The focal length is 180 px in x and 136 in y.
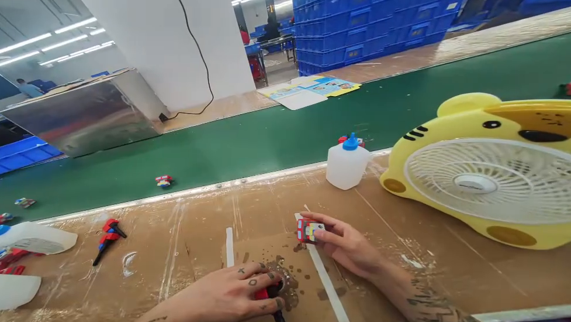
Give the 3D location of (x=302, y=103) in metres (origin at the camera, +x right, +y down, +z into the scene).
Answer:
(0.076, -0.389, 0.984)

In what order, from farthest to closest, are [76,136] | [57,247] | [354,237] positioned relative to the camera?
[76,136] → [57,247] → [354,237]

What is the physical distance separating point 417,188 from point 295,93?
2.946 ft

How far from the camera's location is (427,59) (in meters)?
1.219

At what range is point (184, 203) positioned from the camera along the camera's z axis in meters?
0.505

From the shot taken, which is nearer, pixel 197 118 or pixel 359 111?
pixel 359 111

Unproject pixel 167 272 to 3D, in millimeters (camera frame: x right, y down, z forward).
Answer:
(-262, 331, 357)

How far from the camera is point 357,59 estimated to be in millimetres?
1399

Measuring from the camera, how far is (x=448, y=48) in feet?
4.309

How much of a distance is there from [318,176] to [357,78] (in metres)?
0.888

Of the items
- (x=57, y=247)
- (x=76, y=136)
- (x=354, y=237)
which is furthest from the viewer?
(x=76, y=136)

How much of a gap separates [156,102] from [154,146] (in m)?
0.466

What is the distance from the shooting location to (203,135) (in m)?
0.878

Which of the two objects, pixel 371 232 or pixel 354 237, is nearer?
pixel 354 237

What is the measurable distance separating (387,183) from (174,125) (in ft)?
3.517

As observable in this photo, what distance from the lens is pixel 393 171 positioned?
45.2cm

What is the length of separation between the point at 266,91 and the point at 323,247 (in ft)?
3.712

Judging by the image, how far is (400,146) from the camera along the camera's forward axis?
0.403 meters

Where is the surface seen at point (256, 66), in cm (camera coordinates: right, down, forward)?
(-57.3, -235.0, 341.5)

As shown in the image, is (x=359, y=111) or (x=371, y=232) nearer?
(x=371, y=232)

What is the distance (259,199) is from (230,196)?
0.089 meters

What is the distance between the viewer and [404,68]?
3.772 ft

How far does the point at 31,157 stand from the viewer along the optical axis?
836 millimetres
